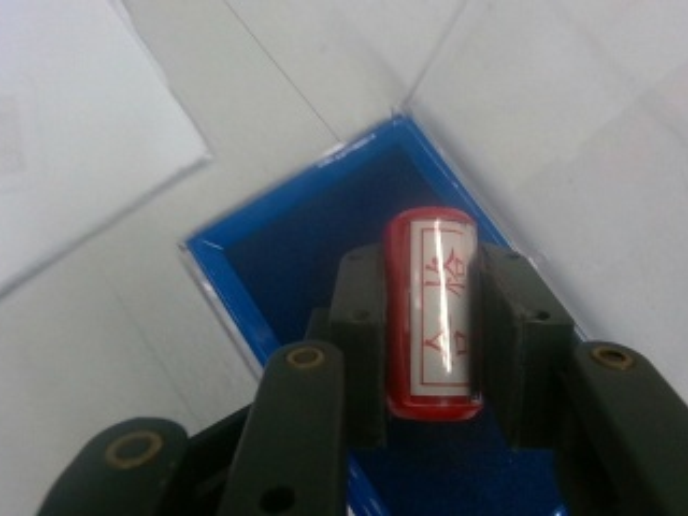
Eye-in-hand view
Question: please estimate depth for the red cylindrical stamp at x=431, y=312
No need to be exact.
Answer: 3 in

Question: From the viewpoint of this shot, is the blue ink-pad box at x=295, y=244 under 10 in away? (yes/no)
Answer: yes

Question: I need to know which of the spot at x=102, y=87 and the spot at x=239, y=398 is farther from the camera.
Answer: the spot at x=102, y=87

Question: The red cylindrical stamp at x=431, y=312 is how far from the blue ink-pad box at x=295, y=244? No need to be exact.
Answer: 3 in

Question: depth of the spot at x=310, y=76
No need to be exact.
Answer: 7 in

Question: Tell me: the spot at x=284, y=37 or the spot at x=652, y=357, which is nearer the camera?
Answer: the spot at x=652, y=357

